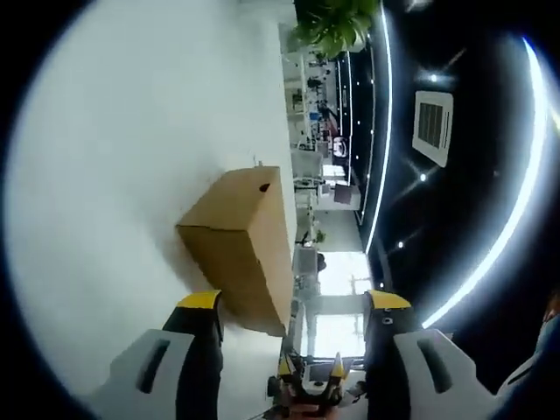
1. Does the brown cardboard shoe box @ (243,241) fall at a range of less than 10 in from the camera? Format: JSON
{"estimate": true}
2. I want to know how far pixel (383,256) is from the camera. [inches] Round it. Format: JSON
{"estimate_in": 170}
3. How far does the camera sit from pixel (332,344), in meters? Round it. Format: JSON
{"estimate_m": 3.40}
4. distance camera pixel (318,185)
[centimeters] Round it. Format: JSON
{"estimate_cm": 378}
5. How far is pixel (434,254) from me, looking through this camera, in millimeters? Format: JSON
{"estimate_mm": 2256}
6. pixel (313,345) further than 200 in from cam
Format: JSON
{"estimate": false}
